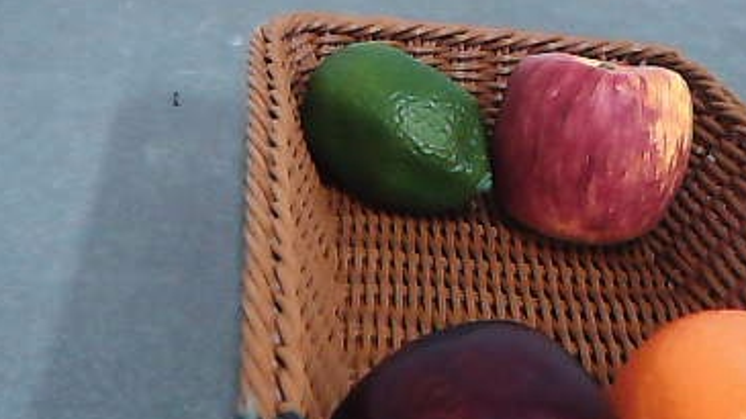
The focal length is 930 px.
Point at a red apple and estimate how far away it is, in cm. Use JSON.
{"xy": [591, 133], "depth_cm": 32.7}
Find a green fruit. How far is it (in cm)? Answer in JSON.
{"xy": [393, 129], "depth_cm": 34.8}
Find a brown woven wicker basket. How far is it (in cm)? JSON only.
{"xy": [346, 281], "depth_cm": 33.5}
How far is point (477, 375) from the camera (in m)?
0.207
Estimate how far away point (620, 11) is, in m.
0.650
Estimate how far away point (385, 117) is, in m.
0.350
